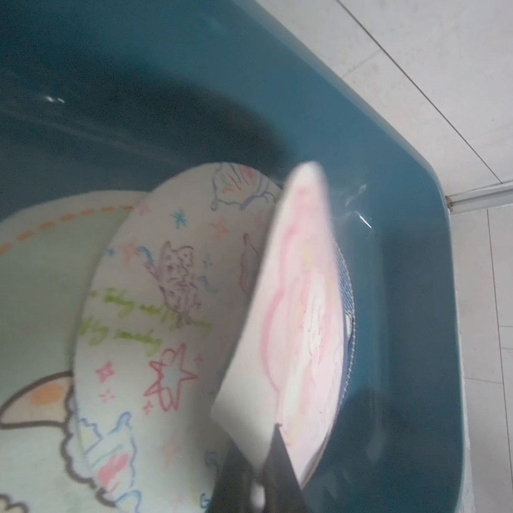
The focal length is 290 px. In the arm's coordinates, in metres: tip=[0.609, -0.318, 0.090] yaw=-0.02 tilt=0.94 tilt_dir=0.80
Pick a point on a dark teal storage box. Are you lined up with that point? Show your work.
Dark teal storage box: pixel (391, 178)
Where the gripper would land if lowered vertically: (176, 392)
Gap right in the picture ≈ 0.147 m
Gap up in the picture ≈ 0.130 m
Picture right, in the arm's axes = (cos(yaw), sin(yaw)) = (cos(-0.02), sin(-0.02)) = (1.000, -0.020)
Picture up, in the arm's axes = (-sin(yaw), cos(yaw)) = (0.020, 1.000)
Move = gap right × picture right + gap up × picture up = 0.147 × (1.000, -0.020) + 0.130 × (0.020, 1.000) = (0.150, 0.127) m
New position = tip + move = (0.609, -0.318) + (0.150, 0.127) = (0.759, -0.191) m
Length of the move = √(0.150² + 0.127²) = 0.197 m
Lined up (within 0.02 m)? 0.197 ≥ 0.02, so no
